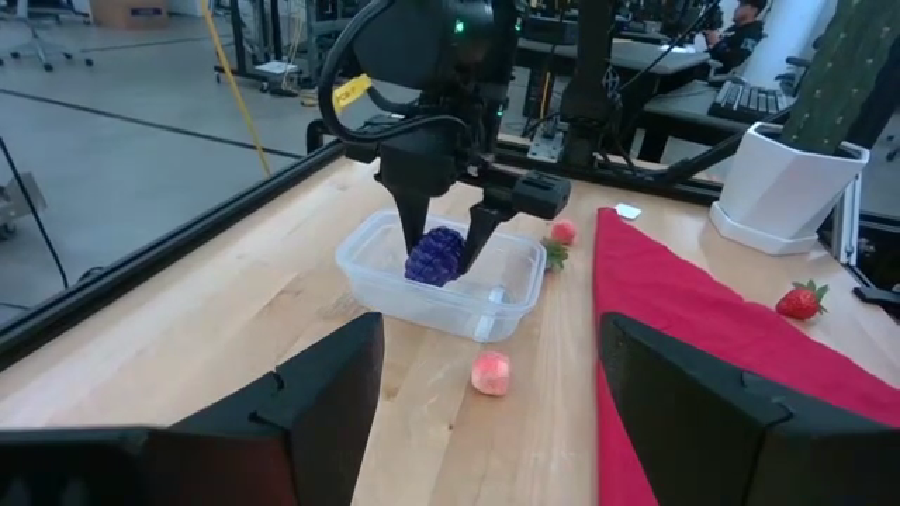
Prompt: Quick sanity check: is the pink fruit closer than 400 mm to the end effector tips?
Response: Yes.

